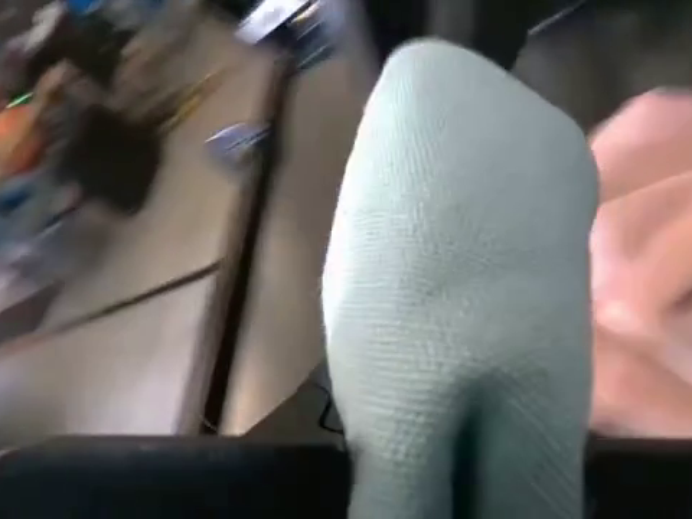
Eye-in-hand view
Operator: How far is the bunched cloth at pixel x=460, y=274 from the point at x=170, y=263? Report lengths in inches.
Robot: Approx. 122 inches.
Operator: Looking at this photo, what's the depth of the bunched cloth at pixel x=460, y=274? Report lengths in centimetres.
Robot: Approx. 7 centimetres.
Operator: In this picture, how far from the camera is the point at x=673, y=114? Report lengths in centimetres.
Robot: Approx. 23 centimetres.
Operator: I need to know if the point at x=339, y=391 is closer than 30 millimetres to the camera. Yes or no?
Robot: No.
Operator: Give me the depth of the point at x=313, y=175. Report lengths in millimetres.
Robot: Approx. 494 millimetres.
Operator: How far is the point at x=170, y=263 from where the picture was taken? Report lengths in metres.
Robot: Approx. 2.96 metres.
